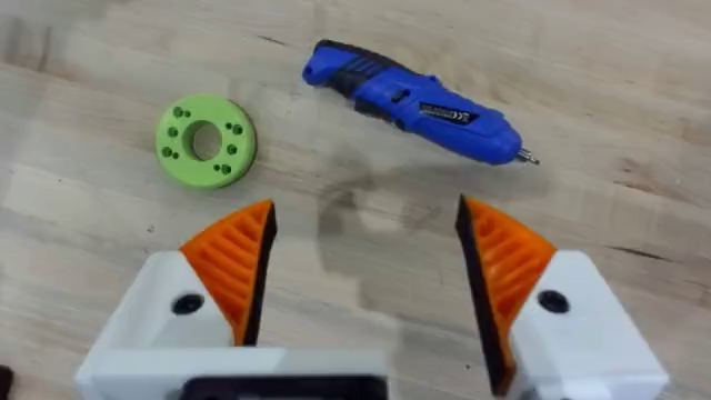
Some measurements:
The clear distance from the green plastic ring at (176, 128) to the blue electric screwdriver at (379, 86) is 0.063 metres.
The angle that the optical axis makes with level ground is 88°.
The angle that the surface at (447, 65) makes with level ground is 0°.
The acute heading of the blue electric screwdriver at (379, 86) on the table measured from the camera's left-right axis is 25°.
